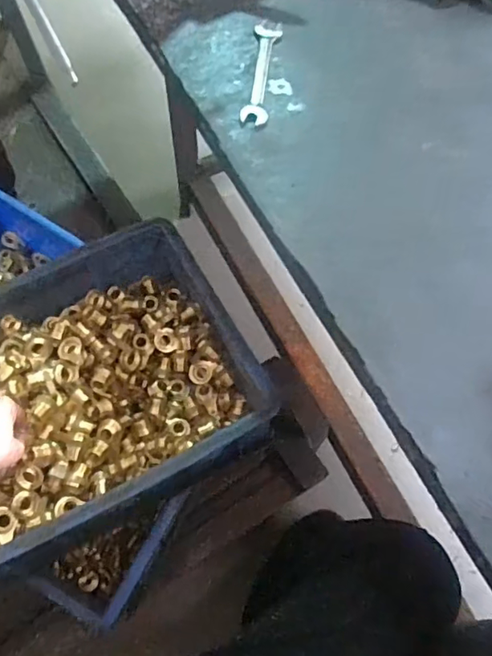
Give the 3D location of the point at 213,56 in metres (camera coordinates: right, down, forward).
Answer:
(-0.035, -0.289, 0.598)

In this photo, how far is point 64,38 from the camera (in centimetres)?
142.6

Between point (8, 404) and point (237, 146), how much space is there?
0.34 m

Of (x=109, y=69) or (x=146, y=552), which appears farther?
(x=109, y=69)

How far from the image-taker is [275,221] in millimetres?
505

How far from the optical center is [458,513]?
39.4 cm

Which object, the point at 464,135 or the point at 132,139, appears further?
the point at 132,139

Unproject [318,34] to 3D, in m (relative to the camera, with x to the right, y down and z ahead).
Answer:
(0.077, -0.314, 0.607)

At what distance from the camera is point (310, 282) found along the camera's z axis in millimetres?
477

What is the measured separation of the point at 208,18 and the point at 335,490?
0.71 m

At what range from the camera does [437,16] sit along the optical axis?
63.4 cm

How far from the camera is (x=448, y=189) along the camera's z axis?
1.746 ft

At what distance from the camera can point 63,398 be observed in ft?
2.16

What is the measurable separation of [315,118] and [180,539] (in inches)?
23.64

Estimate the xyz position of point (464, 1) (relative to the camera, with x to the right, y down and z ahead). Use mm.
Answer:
(244, -365, 641)

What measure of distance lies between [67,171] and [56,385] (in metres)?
0.62

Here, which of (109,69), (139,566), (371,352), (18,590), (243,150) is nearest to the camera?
(371,352)

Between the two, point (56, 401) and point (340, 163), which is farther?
point (56, 401)

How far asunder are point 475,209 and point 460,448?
0.752 feet

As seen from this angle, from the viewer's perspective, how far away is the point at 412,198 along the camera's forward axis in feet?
1.74

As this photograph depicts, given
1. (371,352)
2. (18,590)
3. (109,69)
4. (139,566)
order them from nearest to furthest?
(371,352), (139,566), (18,590), (109,69)

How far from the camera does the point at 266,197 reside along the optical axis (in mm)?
516

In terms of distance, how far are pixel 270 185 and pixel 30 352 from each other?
14.07 inches
